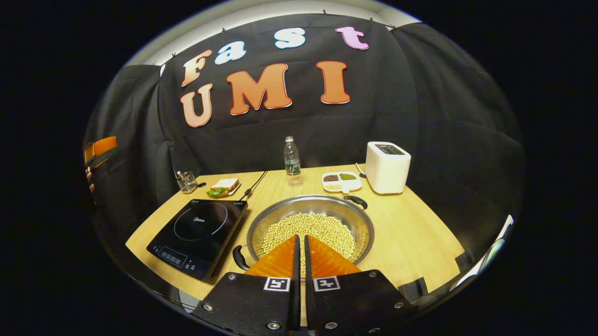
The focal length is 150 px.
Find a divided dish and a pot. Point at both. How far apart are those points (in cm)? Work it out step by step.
Divided dish: at (341, 181), depth ≈ 58.8 cm
Pot: at (310, 228), depth ≈ 35.8 cm
Difference across the image ≈ 18.6 cm
Depth difference = 58.8 - 35.8 = 23.0 cm
Straight-line distance = √(difference across the image² + depth difference²) = √(18.6² + 23.0²) = 29.6 cm
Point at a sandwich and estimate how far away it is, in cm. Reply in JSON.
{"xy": [223, 185], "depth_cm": 58.7}
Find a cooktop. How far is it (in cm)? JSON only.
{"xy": [198, 235], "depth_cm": 30.2}
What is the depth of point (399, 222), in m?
0.33
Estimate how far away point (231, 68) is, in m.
0.61
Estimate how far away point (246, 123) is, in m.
0.77
